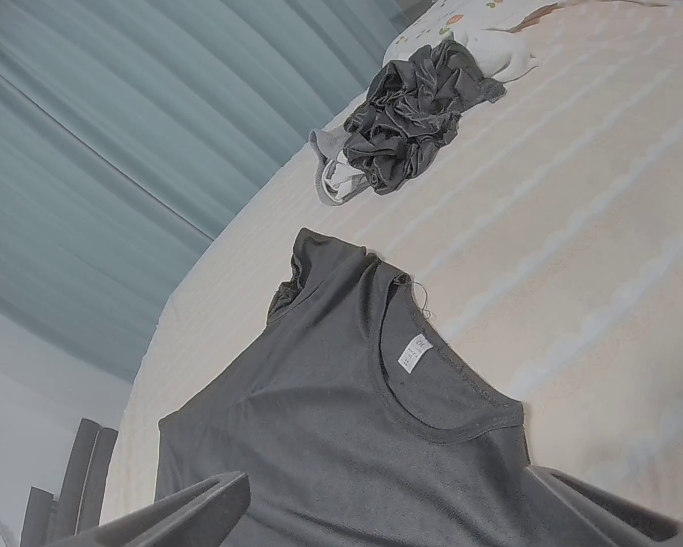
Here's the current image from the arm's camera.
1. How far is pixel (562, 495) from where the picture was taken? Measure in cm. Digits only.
5.2
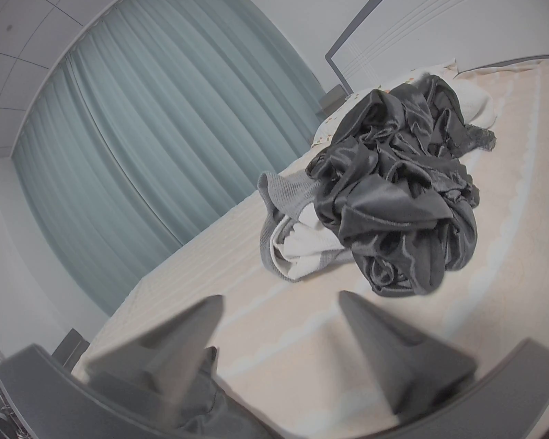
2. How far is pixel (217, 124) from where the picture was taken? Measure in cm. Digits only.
120.4
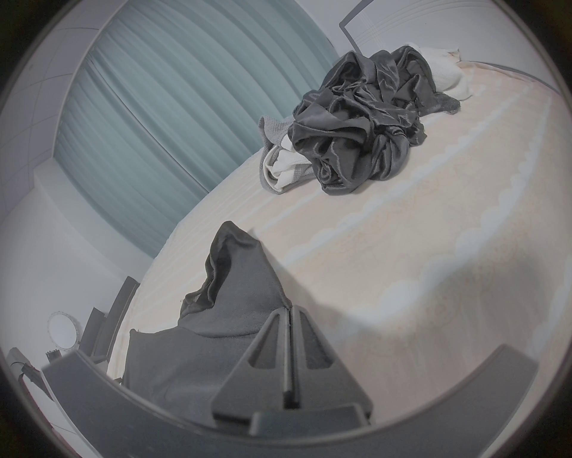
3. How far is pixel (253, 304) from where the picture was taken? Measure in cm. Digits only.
12.2
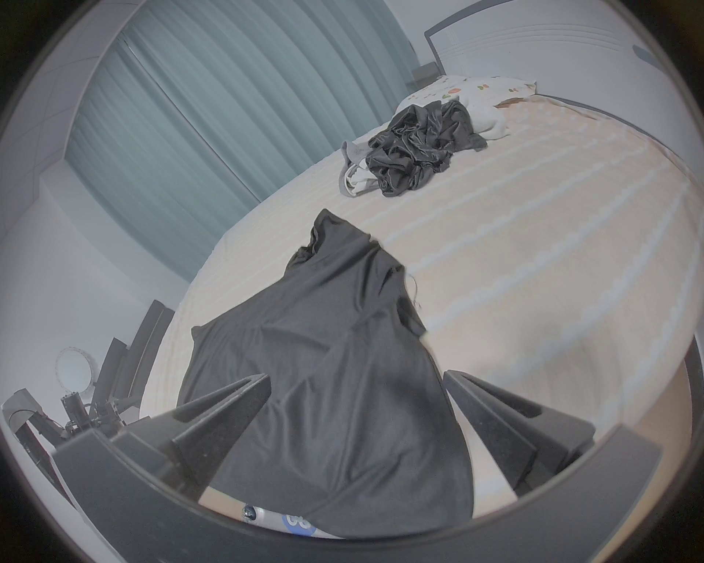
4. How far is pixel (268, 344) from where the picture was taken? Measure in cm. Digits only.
27.6
